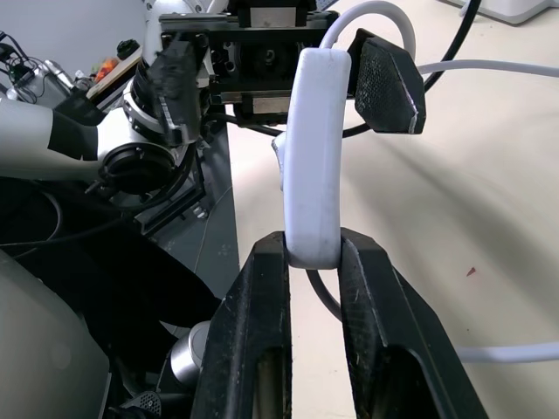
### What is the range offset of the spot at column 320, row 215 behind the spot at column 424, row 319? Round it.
1 inch.

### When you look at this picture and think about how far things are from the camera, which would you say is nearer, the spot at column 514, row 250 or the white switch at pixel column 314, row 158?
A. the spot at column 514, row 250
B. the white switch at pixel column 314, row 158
B

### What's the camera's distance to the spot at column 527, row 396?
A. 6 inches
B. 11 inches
A

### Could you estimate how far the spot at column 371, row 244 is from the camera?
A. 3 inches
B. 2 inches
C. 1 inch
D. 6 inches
A

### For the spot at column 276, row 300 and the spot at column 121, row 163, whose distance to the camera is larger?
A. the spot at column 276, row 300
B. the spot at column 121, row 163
B

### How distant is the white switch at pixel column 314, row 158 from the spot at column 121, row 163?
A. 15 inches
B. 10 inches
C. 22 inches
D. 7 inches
B

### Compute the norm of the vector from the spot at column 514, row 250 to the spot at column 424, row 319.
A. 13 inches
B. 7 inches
B

